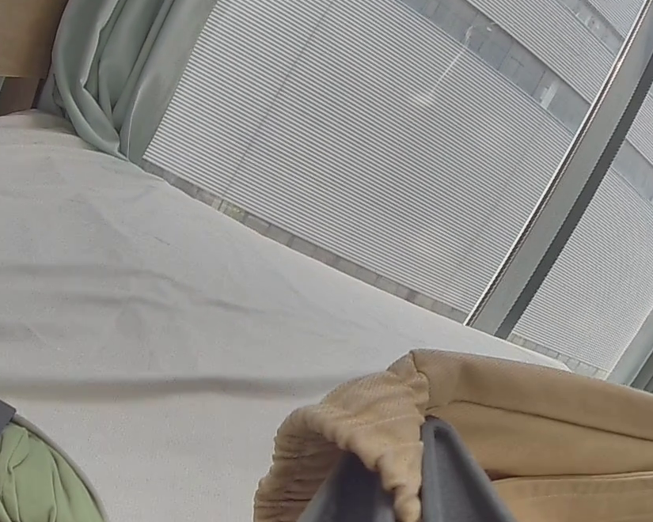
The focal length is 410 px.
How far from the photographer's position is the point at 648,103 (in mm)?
1183

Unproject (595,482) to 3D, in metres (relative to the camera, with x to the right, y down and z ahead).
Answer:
(0.086, 0.078, 0.111)

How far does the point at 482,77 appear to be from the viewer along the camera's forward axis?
119.3 centimetres

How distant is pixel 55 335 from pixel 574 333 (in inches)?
65.59

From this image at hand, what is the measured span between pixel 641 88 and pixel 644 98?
0.127 ft

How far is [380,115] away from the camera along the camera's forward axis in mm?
1200

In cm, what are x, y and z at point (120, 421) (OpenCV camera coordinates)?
(-20.3, 15.9, 38.1)

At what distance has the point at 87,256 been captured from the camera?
0.581 meters

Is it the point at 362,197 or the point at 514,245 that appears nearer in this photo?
the point at 362,197

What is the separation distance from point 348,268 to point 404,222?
0.787 feet

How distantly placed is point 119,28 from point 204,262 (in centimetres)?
60.1

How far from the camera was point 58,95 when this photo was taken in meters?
0.868

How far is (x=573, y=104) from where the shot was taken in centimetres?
126.3

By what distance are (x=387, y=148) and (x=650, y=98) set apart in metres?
1.068

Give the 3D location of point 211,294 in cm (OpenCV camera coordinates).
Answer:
(-19.3, 5.8, 69.4)

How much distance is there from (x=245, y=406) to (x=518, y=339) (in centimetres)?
123.3

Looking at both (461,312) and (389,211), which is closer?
(389,211)

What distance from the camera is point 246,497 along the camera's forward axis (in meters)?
0.378

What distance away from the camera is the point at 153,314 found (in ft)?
1.835

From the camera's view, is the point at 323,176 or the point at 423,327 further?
the point at 323,176

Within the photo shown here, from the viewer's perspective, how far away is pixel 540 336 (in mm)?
1438
